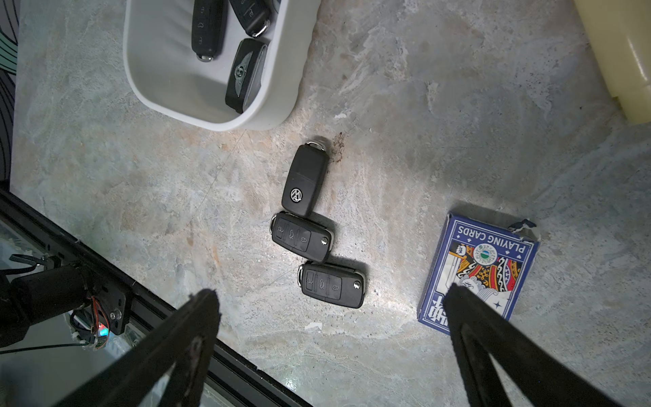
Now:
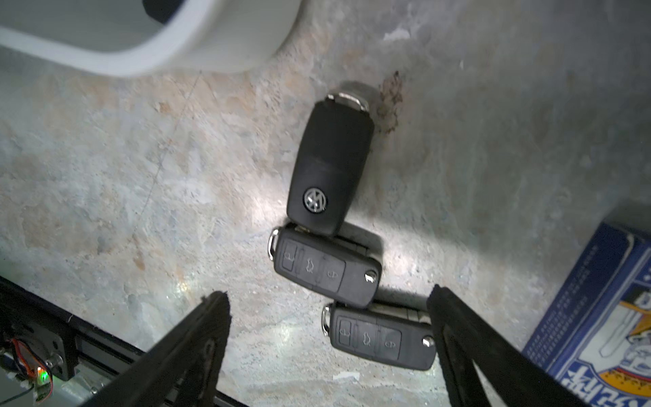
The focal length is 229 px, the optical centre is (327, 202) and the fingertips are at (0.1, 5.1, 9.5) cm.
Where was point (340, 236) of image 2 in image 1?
[311, 220]
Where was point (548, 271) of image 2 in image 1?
[426, 243]
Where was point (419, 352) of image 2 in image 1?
[352, 293]
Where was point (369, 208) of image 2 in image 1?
[328, 204]
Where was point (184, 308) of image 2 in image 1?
[212, 274]
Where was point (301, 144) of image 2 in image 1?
[291, 166]
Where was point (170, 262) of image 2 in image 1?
[210, 240]
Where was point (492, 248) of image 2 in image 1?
[395, 228]
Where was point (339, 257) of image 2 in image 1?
[308, 229]
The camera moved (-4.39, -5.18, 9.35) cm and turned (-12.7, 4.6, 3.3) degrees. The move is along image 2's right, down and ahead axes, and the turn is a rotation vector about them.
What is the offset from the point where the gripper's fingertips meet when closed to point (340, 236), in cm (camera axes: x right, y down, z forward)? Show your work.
Match in image 1: (311, 220)
Lens distortion: small
With the camera's turn undone = (311, 220) rotated by (12.7, -4.6, -3.3) degrees = (292, 170)
Parallax in y = 170 - 236 = -66 px
Pixels from centre = 170 - 202 = -32 px
Depth = (focal length * move down - pixels from centre * move ahead) / parallax = (229 * (-5.18) - (-32) * 9.35) / (-66) = (-1186.22 - (-299.2)) / (-66) = -887.02 / (-66) = 13.4 cm
Right of the camera = (x - centre x) * depth / focal length = (340 - 327) * 13.4 / 229 = 0.8 cm
Down from the camera = (y - centre y) * depth / focal length = (236 - 202) * 13.4 / 229 = 2.0 cm
From the fingertips = (right, down, depth) - fingertips = (0.8, 2.0, 13.4) - (0.1, 5.1, 9.5) = (0.7, -3.1, 3.9) cm
Between the fingers? no
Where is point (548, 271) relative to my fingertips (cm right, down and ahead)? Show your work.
Match in image 1: (426, 243)
Lens distortion: small
With the camera's turn undone = (426, 243) rotated by (12.7, -4.6, -3.3) degrees = (404, 186)
Parallax in x = 404 - 548 = -144 px
Pixels from centre = 404 - 327 = 77 px
Depth = (focal length * move right - pixels from centre * move ahead) / parallax = (229 * (-4.39) - 77 * 9.35) / (-144) = (-1005.31 - 719.95) / (-144) = -1725.26 / (-144) = 12.0 cm
Right of the camera ≈ 11.6 cm
Down from the camera ≈ 3.4 cm
From the fingertips = (right, down, depth) - fingertips = (11.6, 3.4, 12.0) - (0.1, 5.1, 9.5) = (11.5, -1.7, 2.5) cm
Between the fingers? no
